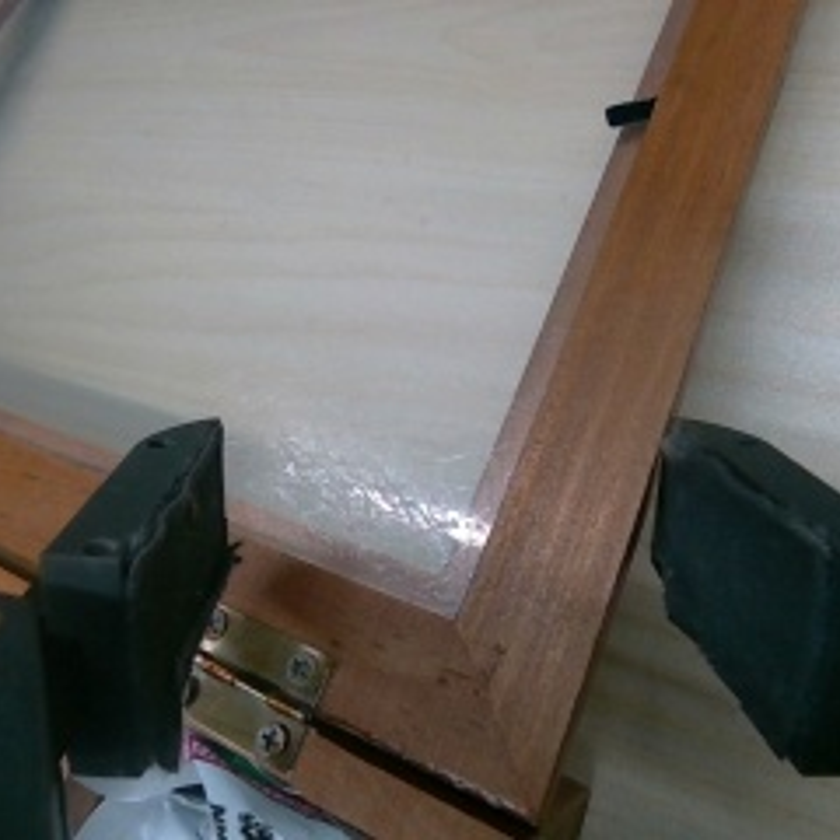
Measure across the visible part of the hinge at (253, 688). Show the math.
Real size: about 1.6 cm
Endpoints: (227, 748), (278, 633)
Size in the image = sqrt((278 - 227)^2 + (748 - 633)^2) = 126 px
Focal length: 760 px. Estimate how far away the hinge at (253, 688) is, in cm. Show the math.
Depth = focal length * real size / size in the image = 760 * 1.6 / 126 = 9.7 cm
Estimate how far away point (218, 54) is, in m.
0.23
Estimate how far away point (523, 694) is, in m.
0.09
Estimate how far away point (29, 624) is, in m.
0.07
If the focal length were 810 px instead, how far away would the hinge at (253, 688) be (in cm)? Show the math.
Depth = focal length * real size / size in the image = 810 * 1.6 / 126 = 10.3 cm
